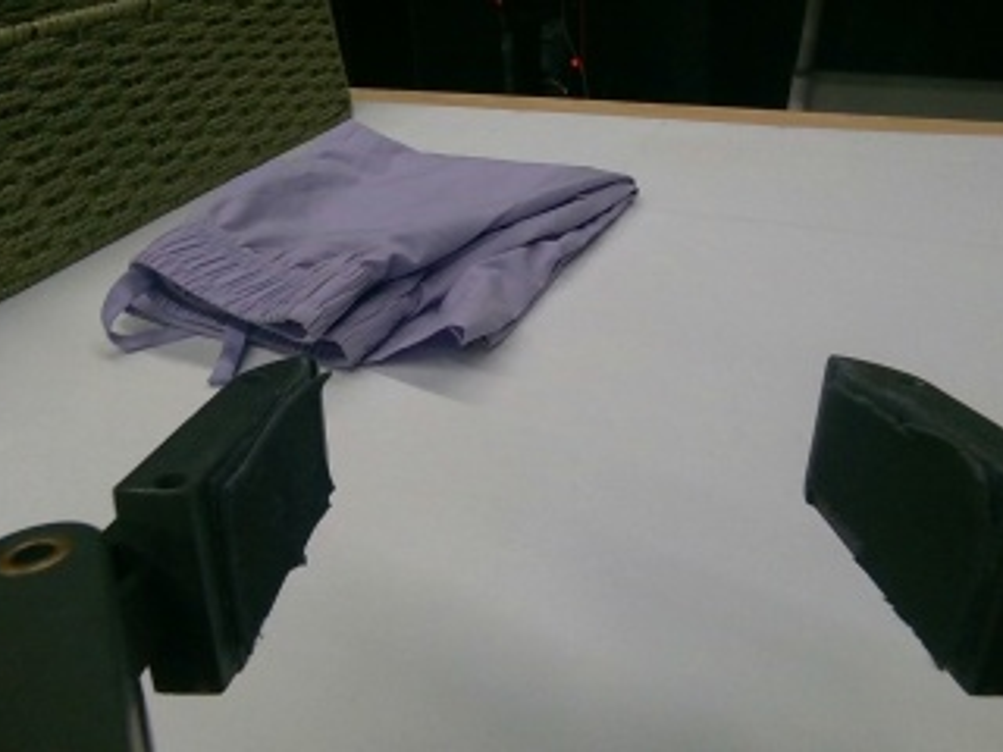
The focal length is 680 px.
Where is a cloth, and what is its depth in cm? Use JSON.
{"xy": [377, 252], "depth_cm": 28.4}
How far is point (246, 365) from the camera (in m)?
0.290
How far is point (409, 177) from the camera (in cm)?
42.2
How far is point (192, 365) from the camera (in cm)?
29.4
